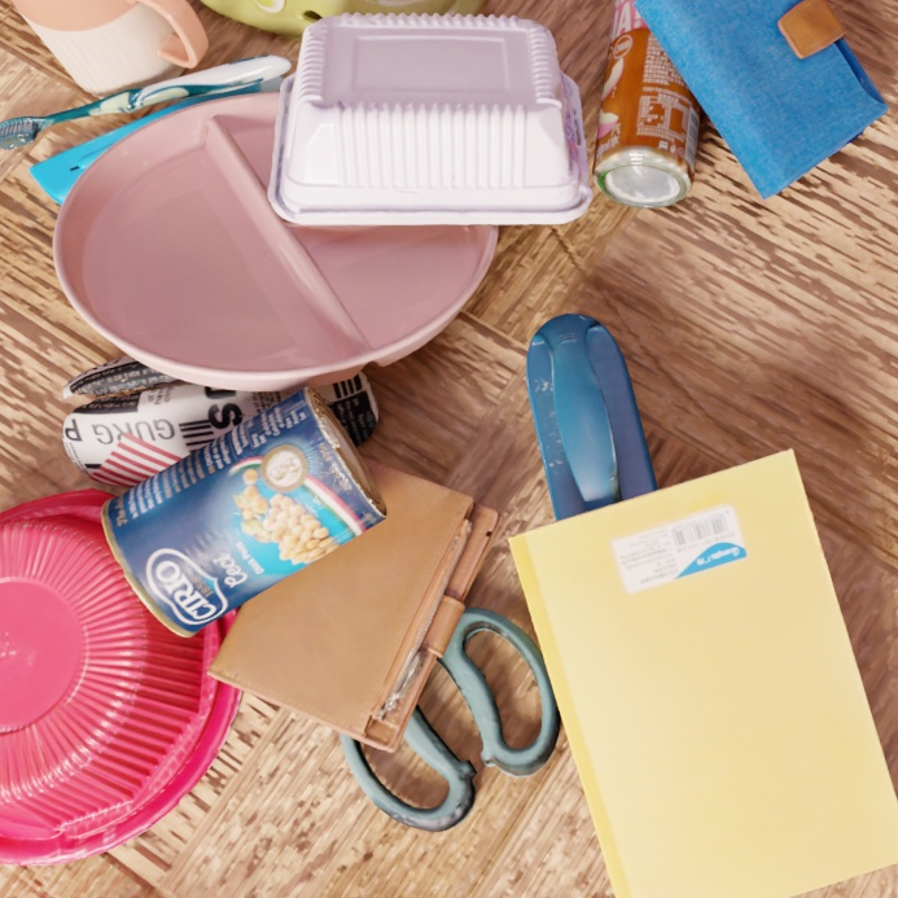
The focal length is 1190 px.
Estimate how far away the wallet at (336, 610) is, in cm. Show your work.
Edges: (416, 476), (300, 713)
Actual size ≈ 13.2 cm
Size in the image = √((416 − 300)² + (713 − 476)²) = 264 px
Depth = focal length × actual size / size in the image = 1190 × 13.2 / 264 = 59.5 cm
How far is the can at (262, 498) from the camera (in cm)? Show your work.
Edges: (127, 581), (353, 446)
Actual size ≈ 12.5 cm
Size in the image = √((353 − 127)² + (581 − 446)²) = 263 px
Depth = focal length × actual size / size in the image = 1190 × 12.5 / 263 = 56.6 cm
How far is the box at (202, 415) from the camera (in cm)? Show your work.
Edges: (63, 421), (378, 421)
Actual size ≈ 16.9 cm
Size in the image = 378 − 63 = 315 px
Depth = focal length × actual size / size in the image = 1190 × 16.9 / 315 = 63.8 cm
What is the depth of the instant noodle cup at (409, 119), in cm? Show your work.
Edges: (276, 122), (583, 122)
Actual size ≈ 16.8 cm
Size in the image = 583 − 276 = 307 px
Depth = focal length × actual size / size in the image = 1190 × 16.8 / 307 = 65.1 cm
